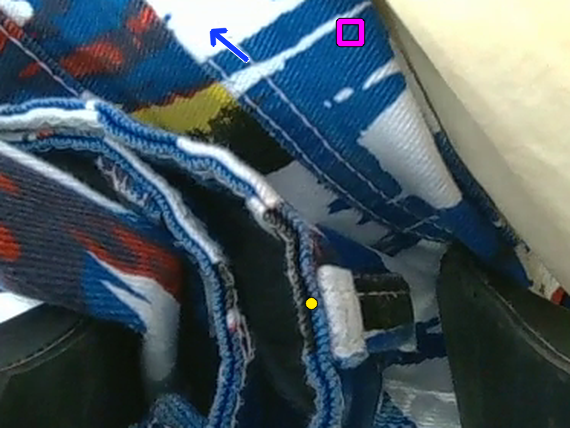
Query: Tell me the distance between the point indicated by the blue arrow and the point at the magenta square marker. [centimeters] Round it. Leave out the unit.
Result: 2
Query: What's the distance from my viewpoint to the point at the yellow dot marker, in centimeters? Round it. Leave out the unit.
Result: 9
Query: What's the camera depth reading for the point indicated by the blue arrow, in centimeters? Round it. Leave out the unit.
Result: 10
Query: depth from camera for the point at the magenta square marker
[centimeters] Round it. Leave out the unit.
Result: 9
